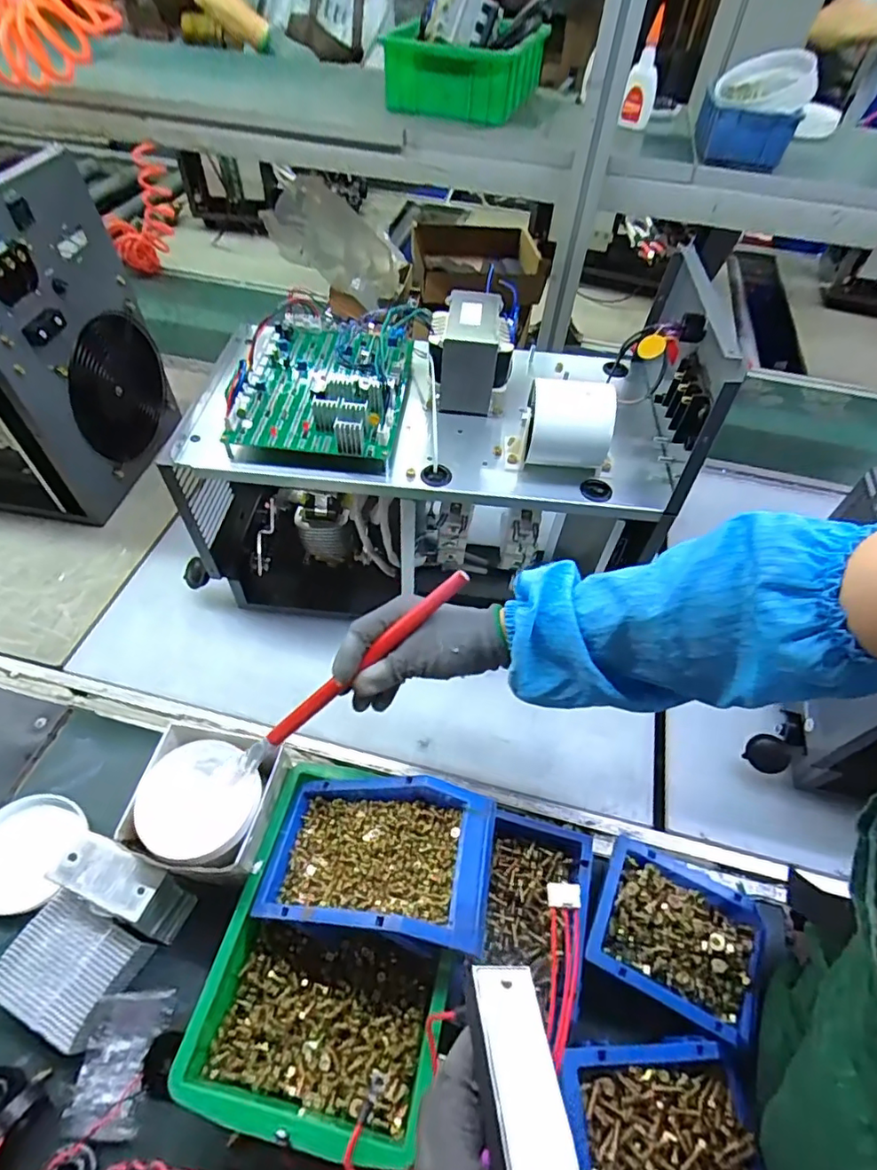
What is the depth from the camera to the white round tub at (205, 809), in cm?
47.3
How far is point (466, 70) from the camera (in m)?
0.71
